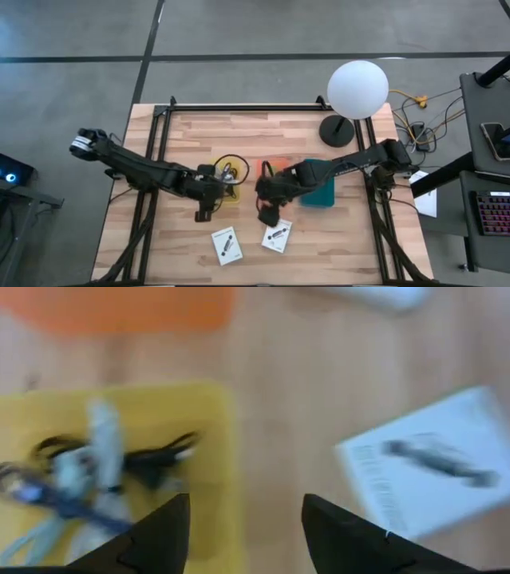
Question: Which side would I find the purple strap at (42, 496) on relative to my fingers, left or right?
Answer: Left.

Question: In gripper-forward terms, how far away is the purple strap at (42, 496) from the tips? Give it in m.
Answer: 0.083 meters.

